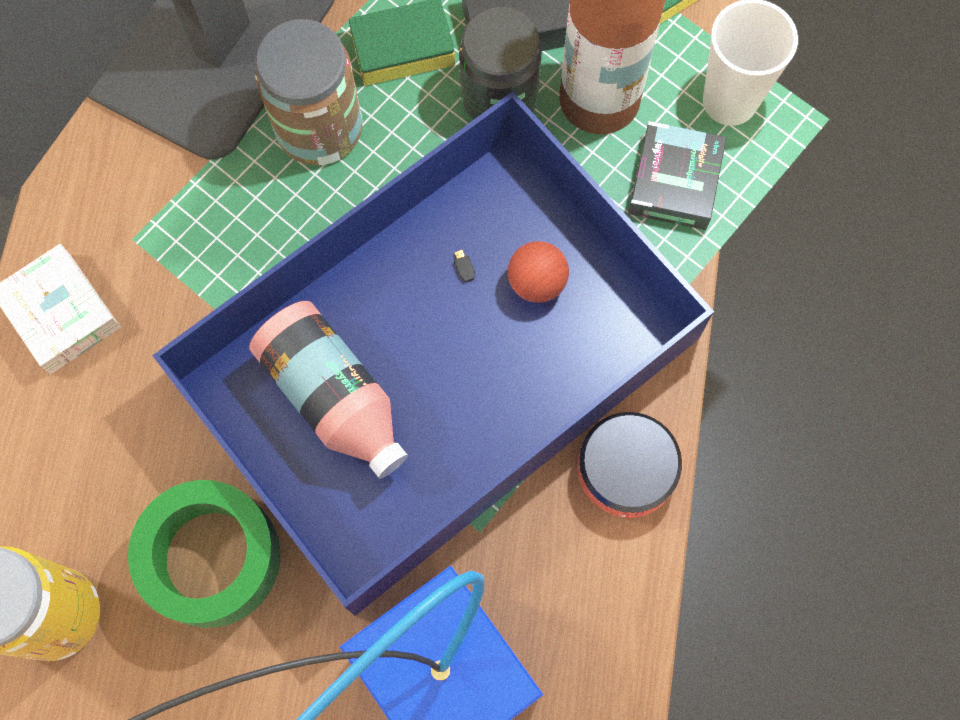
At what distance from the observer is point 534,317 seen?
3.571 feet

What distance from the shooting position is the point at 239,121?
1.138 metres

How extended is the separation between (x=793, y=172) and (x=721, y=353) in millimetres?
317

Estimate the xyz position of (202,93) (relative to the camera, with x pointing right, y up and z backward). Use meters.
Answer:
(-0.257, 0.247, -1.146)

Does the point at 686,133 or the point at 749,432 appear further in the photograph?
the point at 749,432

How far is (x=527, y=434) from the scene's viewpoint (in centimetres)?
105.8

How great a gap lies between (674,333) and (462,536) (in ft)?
0.842

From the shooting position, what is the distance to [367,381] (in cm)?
101.7

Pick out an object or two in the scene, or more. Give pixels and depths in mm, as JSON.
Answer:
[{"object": "plug", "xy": [464, 266], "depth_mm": 1096}, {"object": "jar", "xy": [309, 91], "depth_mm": 1016}]

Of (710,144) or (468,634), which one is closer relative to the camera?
(468,634)

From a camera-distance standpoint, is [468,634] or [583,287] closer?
[468,634]

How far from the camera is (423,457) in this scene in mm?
1053

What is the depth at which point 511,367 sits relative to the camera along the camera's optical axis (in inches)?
42.35

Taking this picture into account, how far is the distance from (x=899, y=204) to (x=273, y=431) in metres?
1.197

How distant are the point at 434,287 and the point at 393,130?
6.33 inches

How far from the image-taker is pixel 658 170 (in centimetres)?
110.2

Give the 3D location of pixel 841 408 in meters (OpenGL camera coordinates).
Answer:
(0.524, -0.070, -1.792)

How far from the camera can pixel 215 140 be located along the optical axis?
44.57 inches
